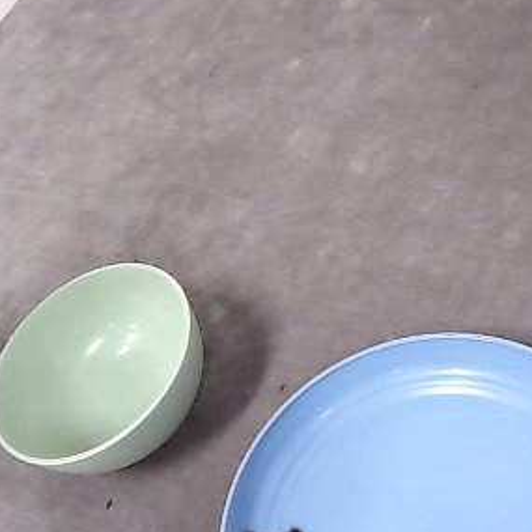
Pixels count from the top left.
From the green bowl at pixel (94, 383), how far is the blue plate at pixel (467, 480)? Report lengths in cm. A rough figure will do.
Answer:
25cm.
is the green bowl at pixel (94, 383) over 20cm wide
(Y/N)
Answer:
N.
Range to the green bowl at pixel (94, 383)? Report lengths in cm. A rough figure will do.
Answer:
54cm.
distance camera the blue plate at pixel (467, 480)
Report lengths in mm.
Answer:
406mm.
